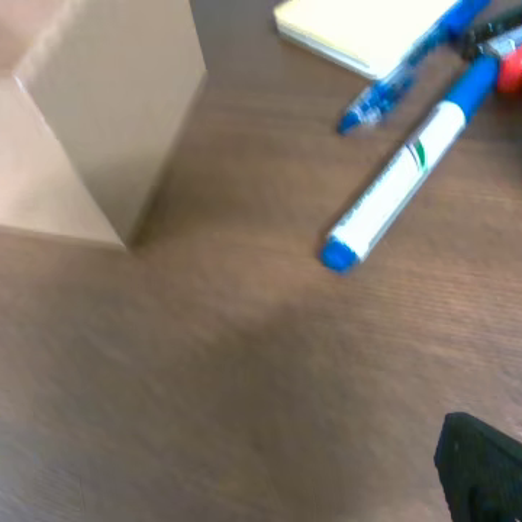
* **the marker at (358, 231) aperture needed:** 1.7 centimeters.
* **distance from camera to the marker at (358, 231):** 20.0 centimeters.
